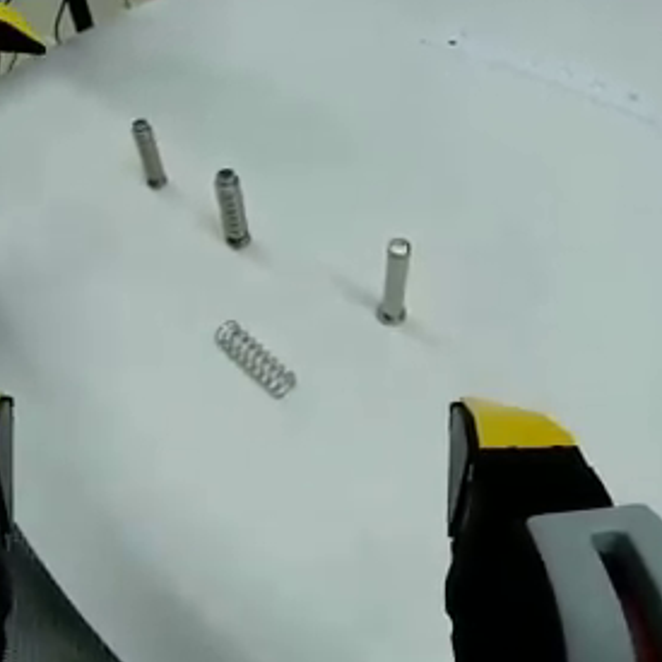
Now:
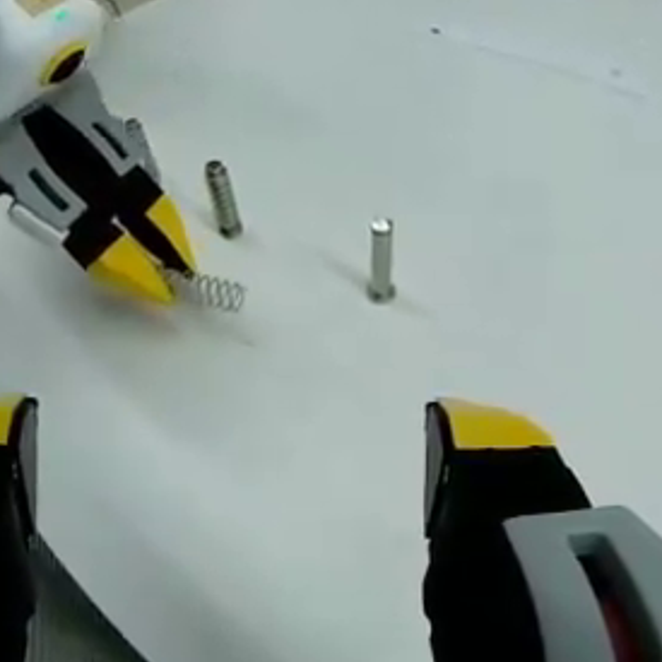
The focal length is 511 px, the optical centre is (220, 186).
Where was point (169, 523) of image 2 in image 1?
[166, 541]
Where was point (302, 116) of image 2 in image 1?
[314, 123]
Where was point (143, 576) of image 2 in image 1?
[137, 593]
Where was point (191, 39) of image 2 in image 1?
[202, 37]
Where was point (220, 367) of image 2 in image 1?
[223, 381]
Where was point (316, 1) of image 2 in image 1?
[330, 4]
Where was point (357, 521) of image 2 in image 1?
[358, 546]
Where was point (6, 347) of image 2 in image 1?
[1, 349]
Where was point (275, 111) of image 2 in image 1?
[287, 117]
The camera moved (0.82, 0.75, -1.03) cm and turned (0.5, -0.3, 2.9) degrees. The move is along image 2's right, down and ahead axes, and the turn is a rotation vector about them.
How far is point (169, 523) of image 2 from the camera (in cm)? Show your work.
In image 1: (166, 541)
Lens distortion: too large to triangulate
Depth by eye ≈ 20.4 cm
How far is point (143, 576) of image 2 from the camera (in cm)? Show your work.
In image 1: (137, 593)
Lens distortion: too large to triangulate
Depth by eye ≈ 18.3 cm
